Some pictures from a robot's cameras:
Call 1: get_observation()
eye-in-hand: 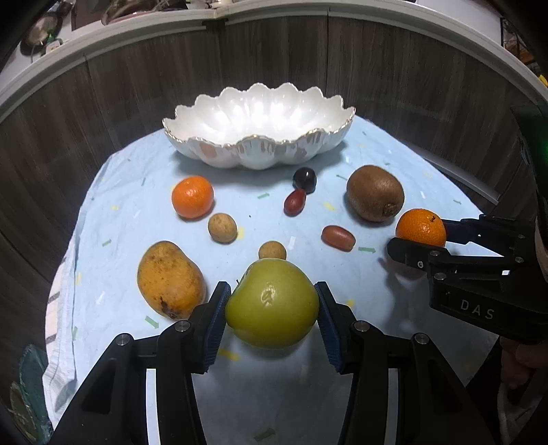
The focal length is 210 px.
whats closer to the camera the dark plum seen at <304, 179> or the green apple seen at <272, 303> the green apple
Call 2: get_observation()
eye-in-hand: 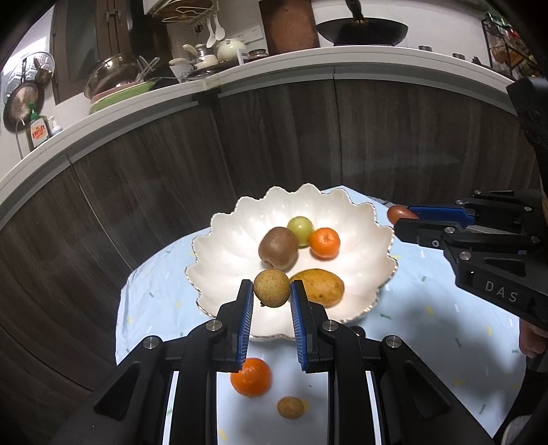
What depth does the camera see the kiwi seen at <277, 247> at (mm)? 292 mm
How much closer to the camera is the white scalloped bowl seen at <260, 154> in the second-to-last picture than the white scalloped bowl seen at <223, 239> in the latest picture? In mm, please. 139 mm
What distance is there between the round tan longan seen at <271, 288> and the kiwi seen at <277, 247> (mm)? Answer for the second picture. 178 mm
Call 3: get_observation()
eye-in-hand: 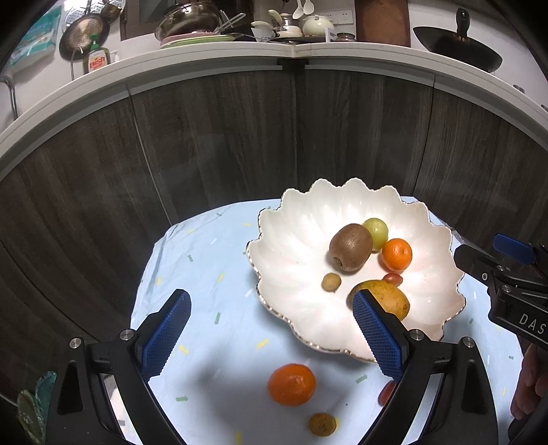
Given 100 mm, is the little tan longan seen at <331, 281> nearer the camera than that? no
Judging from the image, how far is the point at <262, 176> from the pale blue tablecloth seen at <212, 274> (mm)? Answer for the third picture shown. 393 mm
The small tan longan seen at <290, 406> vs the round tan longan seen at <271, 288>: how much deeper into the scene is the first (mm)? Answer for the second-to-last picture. 39 mm
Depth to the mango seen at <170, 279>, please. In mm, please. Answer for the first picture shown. 126 mm
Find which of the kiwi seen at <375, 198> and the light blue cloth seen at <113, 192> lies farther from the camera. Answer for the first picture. the light blue cloth
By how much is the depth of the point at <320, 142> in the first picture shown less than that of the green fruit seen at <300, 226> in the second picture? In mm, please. 116 mm
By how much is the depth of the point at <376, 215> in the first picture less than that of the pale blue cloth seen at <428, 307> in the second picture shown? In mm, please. 33 mm
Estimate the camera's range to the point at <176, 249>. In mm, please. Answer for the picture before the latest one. 409 mm
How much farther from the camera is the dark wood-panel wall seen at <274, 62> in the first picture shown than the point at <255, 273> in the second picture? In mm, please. 144 mm
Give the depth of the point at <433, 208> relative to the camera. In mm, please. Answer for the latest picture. 401 mm
